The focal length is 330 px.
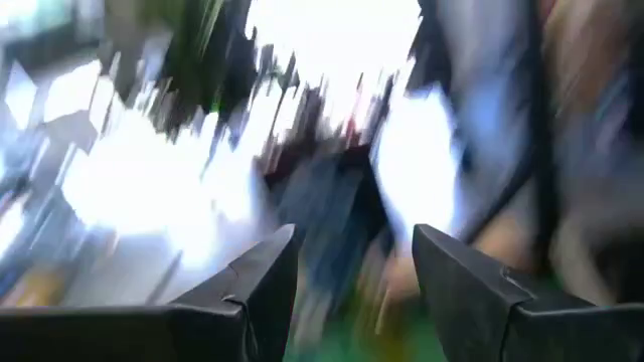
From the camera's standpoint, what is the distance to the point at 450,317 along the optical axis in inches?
3.17

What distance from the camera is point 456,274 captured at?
77mm

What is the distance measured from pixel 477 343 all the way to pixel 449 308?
0.013 meters

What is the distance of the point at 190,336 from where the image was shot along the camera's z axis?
0.040 metres

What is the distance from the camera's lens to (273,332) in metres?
0.076

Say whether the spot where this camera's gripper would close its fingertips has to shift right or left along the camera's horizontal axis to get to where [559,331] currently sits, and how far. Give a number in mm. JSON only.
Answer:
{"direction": "right", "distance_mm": 24}

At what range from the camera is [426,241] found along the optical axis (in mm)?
93

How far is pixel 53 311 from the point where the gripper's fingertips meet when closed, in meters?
0.084

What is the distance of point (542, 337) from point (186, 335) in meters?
0.052

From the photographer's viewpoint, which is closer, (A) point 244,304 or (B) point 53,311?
(B) point 53,311

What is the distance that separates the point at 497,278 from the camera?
0.223 ft

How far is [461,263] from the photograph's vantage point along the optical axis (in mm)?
75

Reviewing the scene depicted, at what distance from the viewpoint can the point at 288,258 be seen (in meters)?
0.087

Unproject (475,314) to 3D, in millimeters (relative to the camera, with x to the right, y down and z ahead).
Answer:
(32, 28, 69)

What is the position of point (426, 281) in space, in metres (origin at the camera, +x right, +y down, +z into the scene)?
(0.029, 0.028, 0.094)

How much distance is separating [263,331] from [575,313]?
0.055m

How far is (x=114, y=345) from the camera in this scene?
36 mm

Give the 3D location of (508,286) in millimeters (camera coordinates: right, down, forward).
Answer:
(37, 20, 65)

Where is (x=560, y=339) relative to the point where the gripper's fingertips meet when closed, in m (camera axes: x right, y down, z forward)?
(0.024, 0.004, -0.062)
